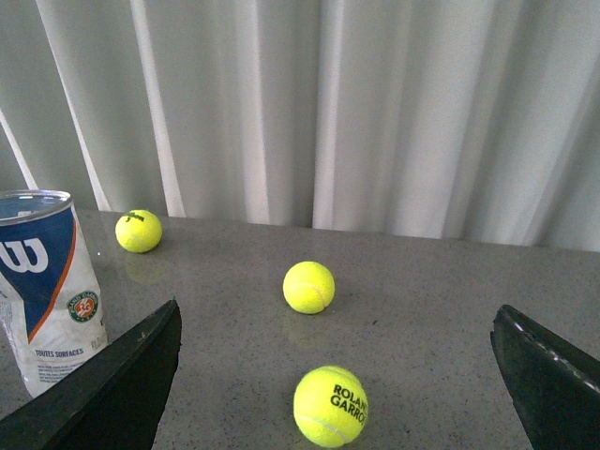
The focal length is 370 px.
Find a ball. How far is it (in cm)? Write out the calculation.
Location: (331, 404)
Endpoints: (293, 406), (368, 406)
Apparent span = 368 - 293 = 75 px
Physical span ≈ 6.5 cm
Depth = focal length × physical span / apparent span = 370 × 6.5 / 75 = 32.1 cm
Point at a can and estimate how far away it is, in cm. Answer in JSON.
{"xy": [47, 287], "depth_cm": 28.9}
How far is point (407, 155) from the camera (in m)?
0.622
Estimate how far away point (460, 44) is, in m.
0.509
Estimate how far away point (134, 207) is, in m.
0.748
